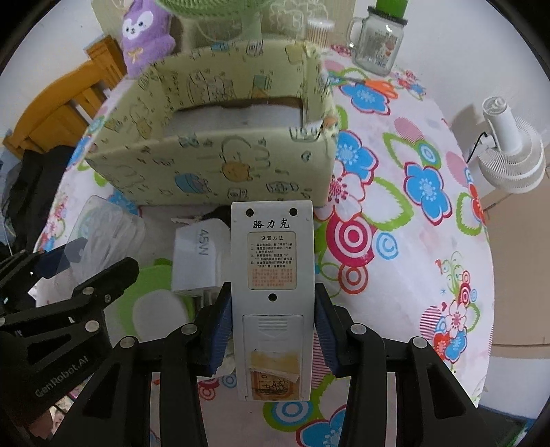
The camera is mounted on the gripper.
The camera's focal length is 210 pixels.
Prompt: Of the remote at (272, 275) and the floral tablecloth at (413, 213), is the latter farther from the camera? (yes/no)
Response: yes

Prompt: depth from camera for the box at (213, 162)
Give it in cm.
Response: 12.4 cm

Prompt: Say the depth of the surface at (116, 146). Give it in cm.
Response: 14.1 cm

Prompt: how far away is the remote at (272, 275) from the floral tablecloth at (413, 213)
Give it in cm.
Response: 18.2 cm

